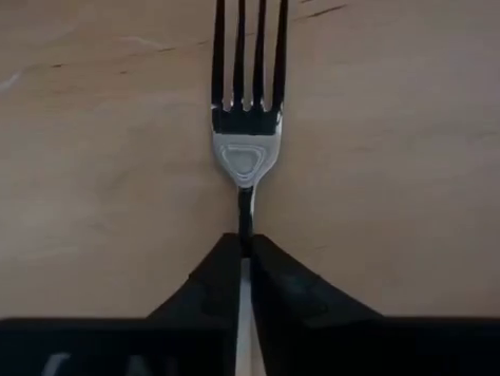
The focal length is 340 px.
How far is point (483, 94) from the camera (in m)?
0.101
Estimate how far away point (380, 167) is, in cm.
10.7
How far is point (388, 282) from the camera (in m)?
0.114
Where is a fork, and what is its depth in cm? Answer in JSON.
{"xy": [247, 128], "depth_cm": 10.2}
